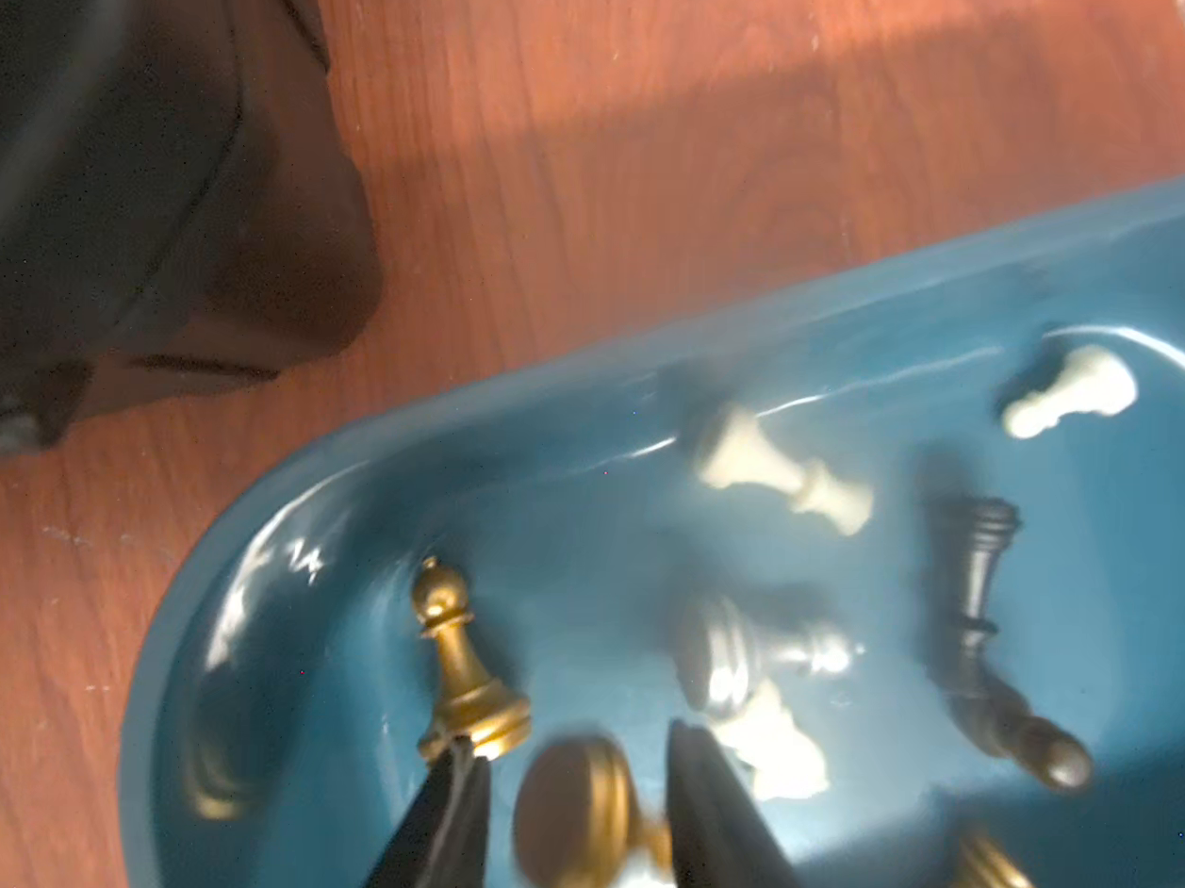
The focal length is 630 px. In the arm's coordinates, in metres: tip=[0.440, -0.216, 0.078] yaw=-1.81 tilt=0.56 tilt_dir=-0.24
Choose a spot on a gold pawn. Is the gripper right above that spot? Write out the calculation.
Gold pawn: at (465, 662)
Spot straight below the gripper: (587, 624)
Gap right in the picture ≈ -0.027 m
Gap up in the picture ≈ -0.003 m
Picture right, in the arm's axes = (cos(yaw), sin(yaw)) = (cos(-1.81), sin(-1.81)) = (-0.237, -0.972)
Picture up, in the arm's axes = (-sin(yaw), cos(yaw)) = (0.972, -0.237)
Move = gap right · picture right + gap up · picture up = -0.027 · (-0.237, -0.972) + (-0.003) · (0.972, -0.237) = (0.003, 0.027) m
Target = tip + move = (0.440, -0.216) + (0.003, 0.027) = (0.443, -0.189) m
Length of the move = √(0.003² + 0.027²) = 0.027 m
Lined up (within 0.02 m)? 0.027 ≥ 0.02, so no
